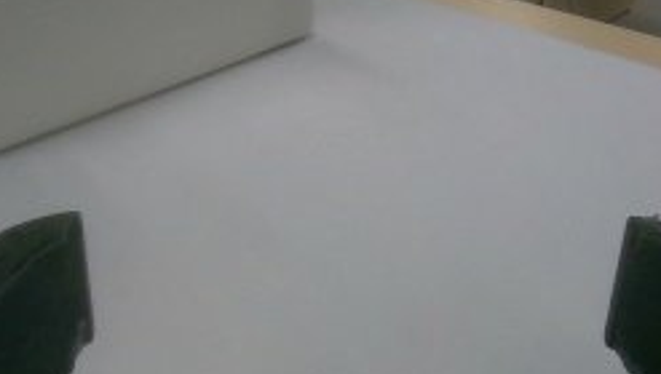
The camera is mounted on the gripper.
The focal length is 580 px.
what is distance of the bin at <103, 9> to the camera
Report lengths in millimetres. 338 mm
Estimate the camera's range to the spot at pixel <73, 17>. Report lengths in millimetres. 329 mm
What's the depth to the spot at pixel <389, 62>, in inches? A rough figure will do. 16 in
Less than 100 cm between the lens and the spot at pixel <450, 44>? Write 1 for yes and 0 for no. 1
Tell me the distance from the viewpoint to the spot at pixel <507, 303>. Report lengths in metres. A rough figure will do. 0.24 m
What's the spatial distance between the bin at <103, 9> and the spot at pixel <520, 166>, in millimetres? 254 mm
